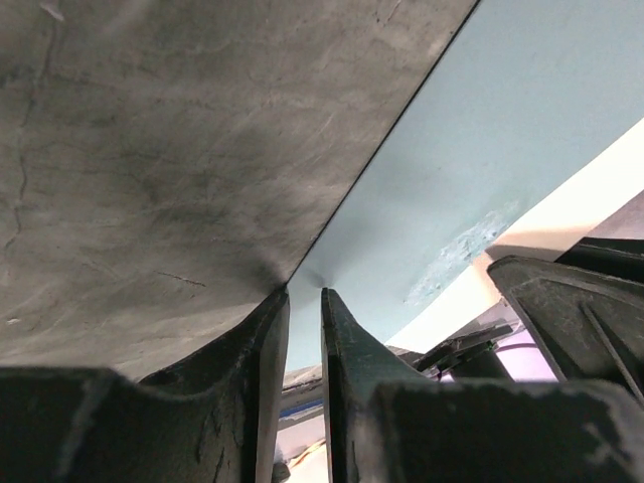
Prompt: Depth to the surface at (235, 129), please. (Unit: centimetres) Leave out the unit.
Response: 7.9

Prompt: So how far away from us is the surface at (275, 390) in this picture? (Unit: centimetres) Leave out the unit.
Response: 13.3

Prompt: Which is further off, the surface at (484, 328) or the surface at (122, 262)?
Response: surface at (484, 328)

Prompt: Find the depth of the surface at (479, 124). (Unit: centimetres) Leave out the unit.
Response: 11.1

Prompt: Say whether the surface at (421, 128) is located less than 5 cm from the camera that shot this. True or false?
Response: False

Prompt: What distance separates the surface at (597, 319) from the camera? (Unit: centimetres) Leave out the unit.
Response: 17.3

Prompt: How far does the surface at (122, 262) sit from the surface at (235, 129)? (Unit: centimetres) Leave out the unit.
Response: 4.1

